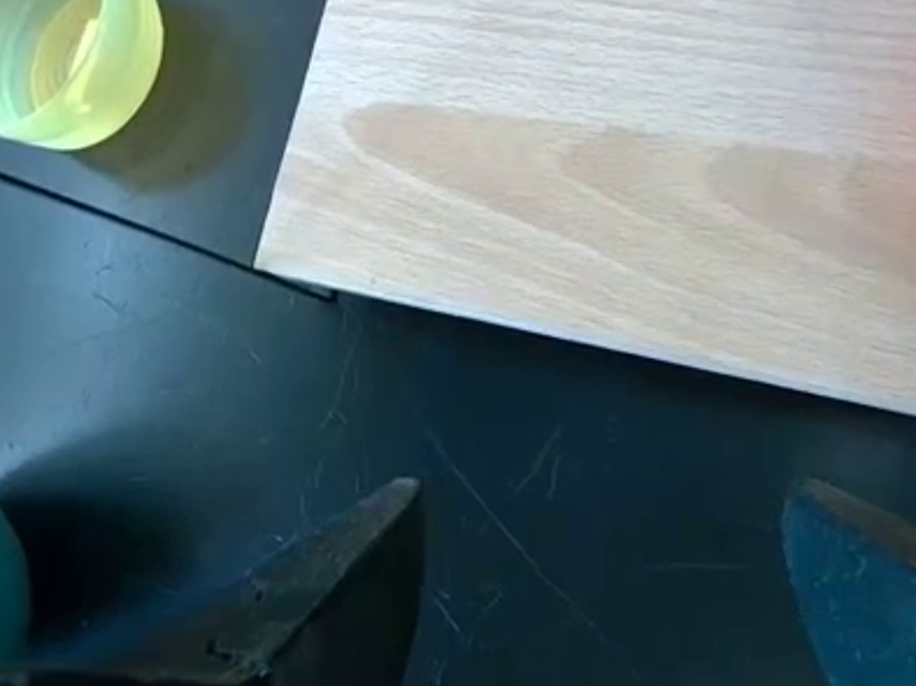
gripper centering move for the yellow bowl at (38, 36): Left: 11.0 inches / up: 3.6 inches.
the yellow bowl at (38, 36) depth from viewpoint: 15.7 inches.
